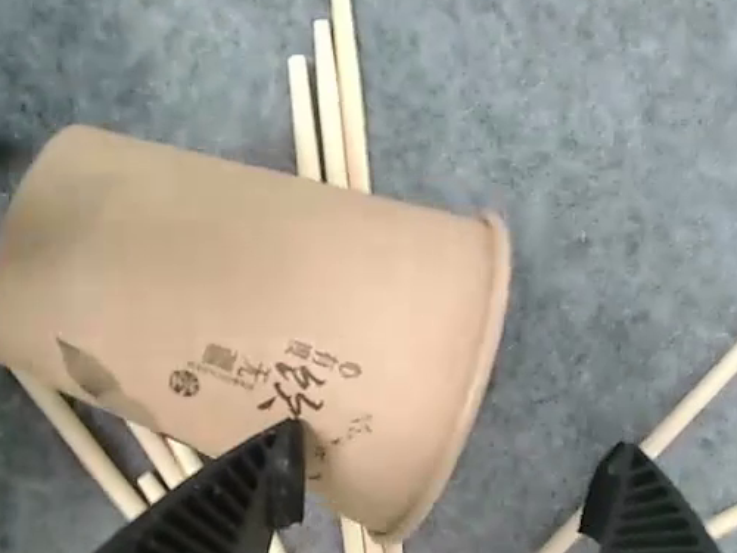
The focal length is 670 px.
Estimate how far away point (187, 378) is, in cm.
14.3
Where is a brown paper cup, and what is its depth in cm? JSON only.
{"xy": [238, 339], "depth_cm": 13.9}
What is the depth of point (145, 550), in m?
0.09
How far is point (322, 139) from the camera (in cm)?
19.0
